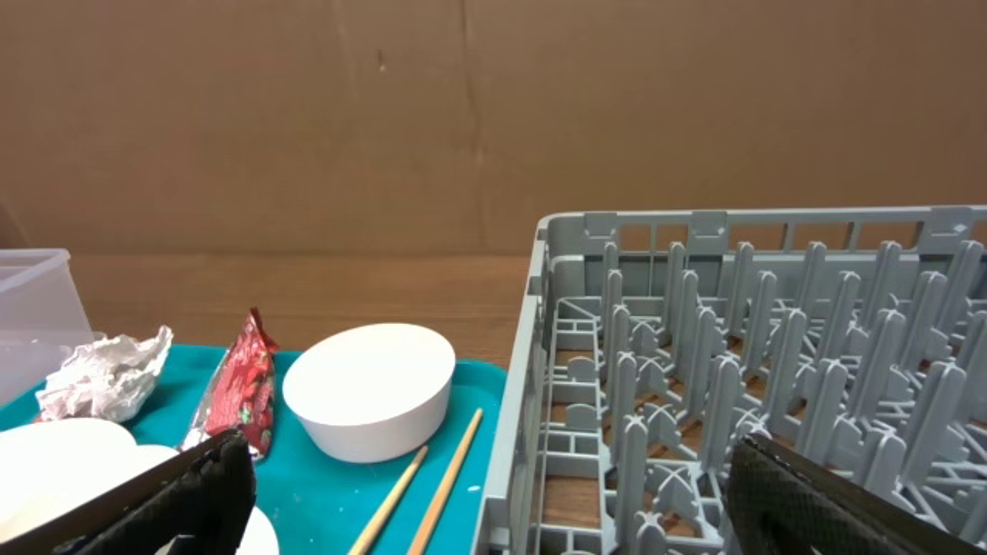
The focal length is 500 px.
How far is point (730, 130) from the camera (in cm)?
53.0
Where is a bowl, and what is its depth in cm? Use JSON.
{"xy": [370, 390], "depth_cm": 37.2}
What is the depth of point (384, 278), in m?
0.60
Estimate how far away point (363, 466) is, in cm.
33.2
